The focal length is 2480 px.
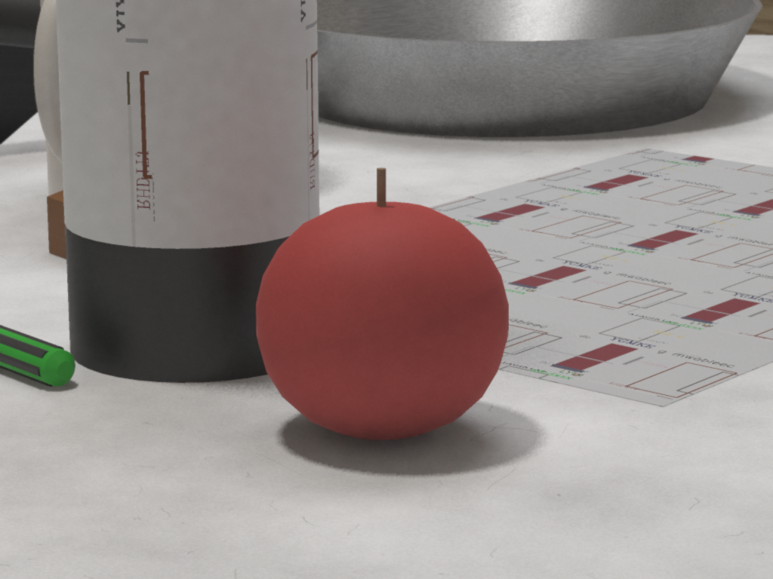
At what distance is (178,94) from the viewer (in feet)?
2.280

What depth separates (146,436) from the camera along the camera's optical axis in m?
0.668

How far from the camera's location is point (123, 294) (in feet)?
2.344

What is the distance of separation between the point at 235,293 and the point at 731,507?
0.564 ft

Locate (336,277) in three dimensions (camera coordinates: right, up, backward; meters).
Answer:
(-0.013, 0.003, -0.635)

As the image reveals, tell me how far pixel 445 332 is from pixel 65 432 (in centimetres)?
11.2

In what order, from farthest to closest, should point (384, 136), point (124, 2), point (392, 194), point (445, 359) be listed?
1. point (384, 136)
2. point (392, 194)
3. point (124, 2)
4. point (445, 359)

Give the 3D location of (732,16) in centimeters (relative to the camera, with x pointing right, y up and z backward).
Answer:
(16.3, 12.9, -116.7)

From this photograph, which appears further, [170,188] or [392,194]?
[392,194]

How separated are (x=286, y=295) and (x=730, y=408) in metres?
0.134

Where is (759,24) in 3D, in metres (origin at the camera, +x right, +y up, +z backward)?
(0.727, 0.518, -4.840)

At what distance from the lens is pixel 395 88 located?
3.486 ft

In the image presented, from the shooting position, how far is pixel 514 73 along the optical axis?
3.425 feet

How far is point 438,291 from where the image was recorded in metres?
0.635

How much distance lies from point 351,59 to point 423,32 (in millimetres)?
189

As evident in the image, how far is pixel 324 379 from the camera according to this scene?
638mm

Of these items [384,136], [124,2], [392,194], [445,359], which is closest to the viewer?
[445,359]

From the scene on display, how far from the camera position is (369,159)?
3.359ft

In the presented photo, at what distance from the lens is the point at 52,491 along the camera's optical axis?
2.053 ft

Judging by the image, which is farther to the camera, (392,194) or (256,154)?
(392,194)

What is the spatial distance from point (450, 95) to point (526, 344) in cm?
31.9

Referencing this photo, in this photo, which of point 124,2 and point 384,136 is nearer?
point 124,2

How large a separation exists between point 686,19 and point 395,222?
0.589 m
